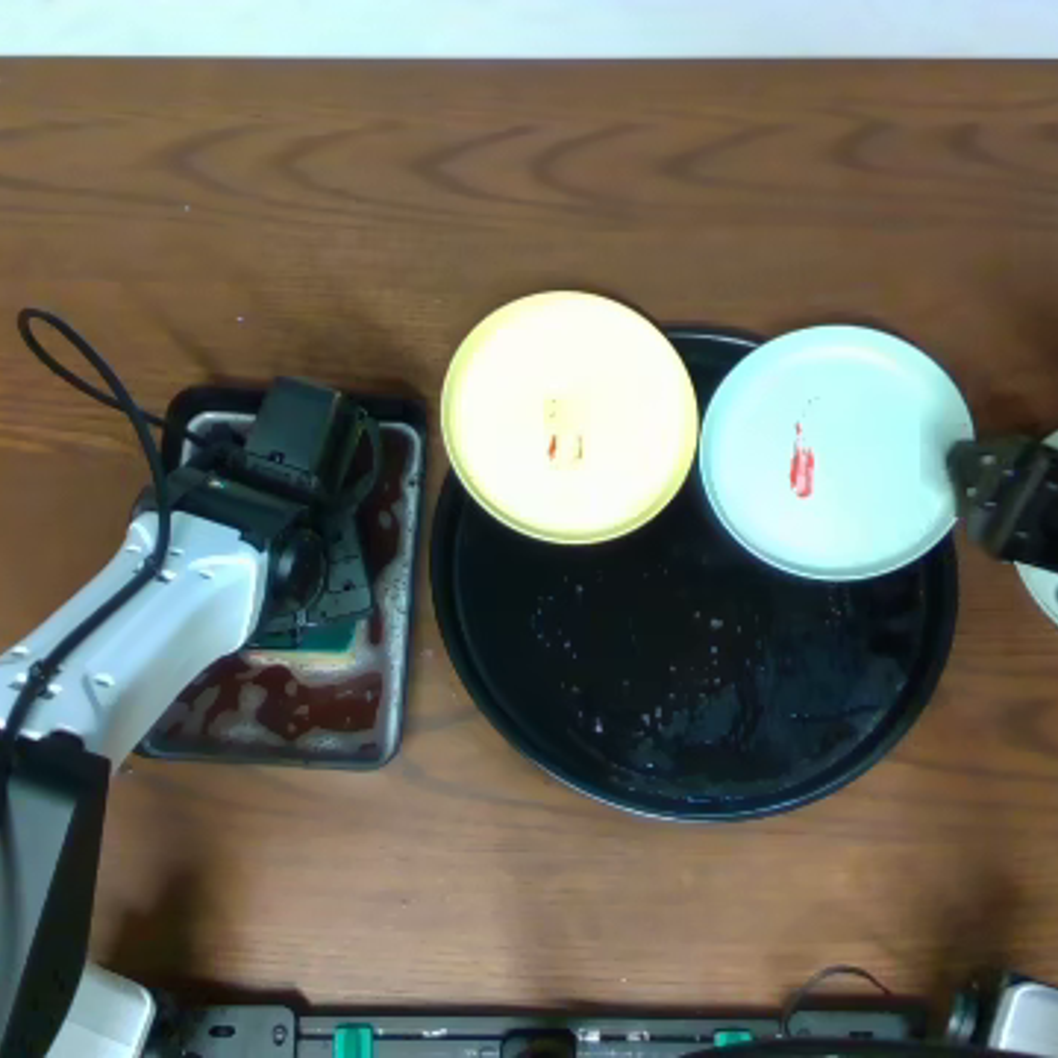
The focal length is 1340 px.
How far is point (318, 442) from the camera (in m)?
0.701
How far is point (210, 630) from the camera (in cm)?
59.0
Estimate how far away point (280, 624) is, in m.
0.817
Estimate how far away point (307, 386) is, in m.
0.707
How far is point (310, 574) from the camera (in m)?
0.679
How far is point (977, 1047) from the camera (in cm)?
69.6
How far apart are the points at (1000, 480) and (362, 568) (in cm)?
37.9
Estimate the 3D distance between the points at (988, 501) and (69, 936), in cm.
57.0
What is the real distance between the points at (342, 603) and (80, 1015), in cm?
29.4
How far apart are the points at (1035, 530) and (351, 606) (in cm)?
40.2
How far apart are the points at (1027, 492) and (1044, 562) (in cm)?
4.9
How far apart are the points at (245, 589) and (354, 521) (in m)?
0.218
